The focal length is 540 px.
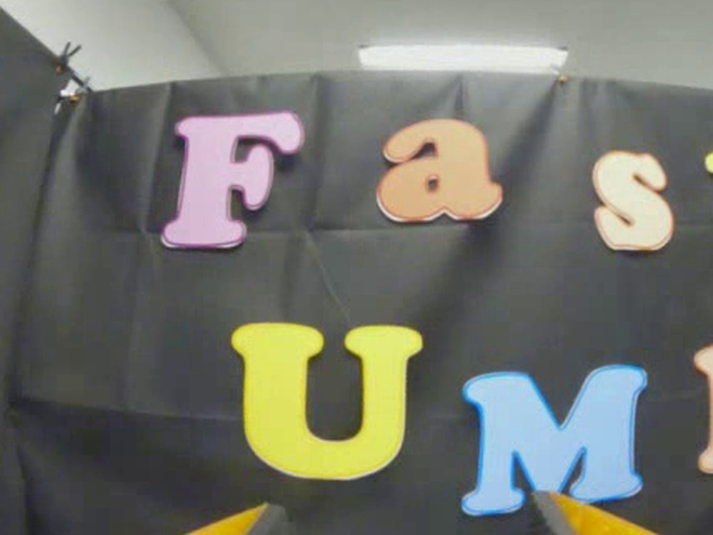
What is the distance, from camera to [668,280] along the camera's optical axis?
98.8cm

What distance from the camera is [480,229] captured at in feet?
3.464

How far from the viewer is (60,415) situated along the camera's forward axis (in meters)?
0.933

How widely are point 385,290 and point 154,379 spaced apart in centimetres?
50.6

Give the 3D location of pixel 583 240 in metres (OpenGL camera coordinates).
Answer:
(0.469, 0.063, -1.027)

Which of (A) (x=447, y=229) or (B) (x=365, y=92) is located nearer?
(A) (x=447, y=229)

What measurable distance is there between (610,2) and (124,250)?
2909 millimetres

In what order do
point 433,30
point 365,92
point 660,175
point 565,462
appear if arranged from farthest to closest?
point 433,30 > point 365,92 > point 660,175 > point 565,462

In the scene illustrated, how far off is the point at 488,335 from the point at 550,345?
0.126 m

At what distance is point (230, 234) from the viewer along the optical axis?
3.593 ft

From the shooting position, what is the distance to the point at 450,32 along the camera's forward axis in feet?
9.852

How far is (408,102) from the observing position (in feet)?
3.870

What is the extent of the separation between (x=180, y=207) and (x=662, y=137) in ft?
3.736

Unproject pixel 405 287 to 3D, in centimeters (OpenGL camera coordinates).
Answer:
(9.6, -4.4, -103.5)

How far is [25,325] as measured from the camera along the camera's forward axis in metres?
0.985

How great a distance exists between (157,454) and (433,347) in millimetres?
599

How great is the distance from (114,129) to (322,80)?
0.539m

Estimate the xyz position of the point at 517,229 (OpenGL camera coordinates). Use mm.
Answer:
(328, 90, -1048)

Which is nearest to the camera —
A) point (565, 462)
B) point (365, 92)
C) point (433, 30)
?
point (565, 462)

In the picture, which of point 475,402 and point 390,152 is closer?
point 475,402

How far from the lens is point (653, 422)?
91.7 cm

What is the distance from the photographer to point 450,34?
3.019m

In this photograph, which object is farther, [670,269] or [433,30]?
[433,30]
